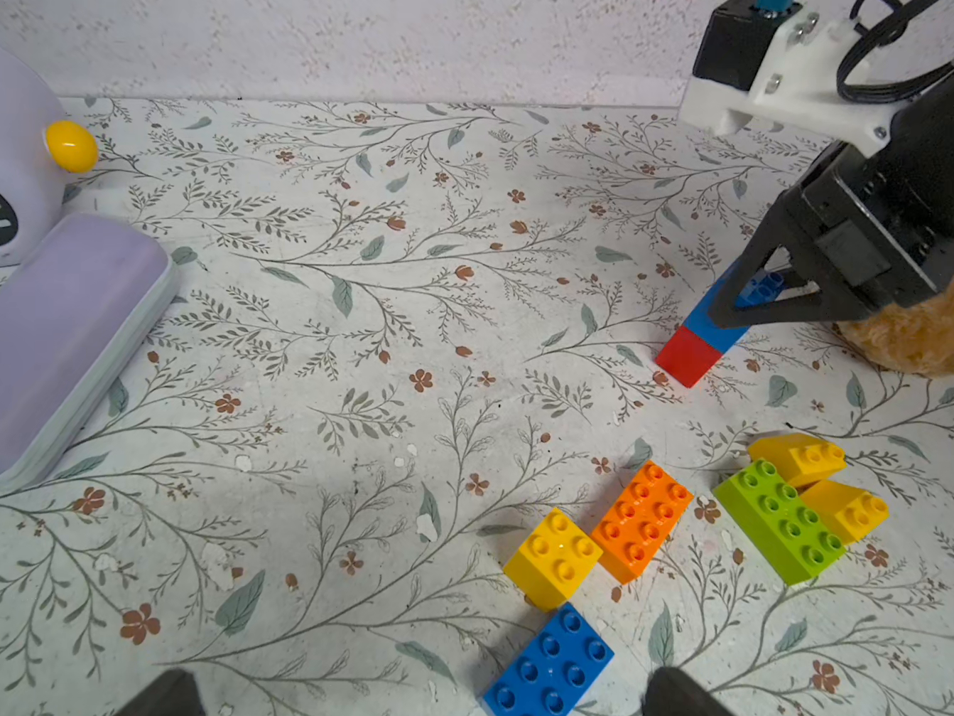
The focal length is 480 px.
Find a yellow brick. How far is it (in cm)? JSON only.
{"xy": [554, 558], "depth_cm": 23.6}
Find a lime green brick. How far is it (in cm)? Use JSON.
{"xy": [762, 502], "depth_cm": 27.7}
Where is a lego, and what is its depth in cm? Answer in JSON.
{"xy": [554, 670], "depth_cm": 22.7}
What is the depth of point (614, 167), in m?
0.455
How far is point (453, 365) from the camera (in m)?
0.330
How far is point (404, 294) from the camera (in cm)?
35.7
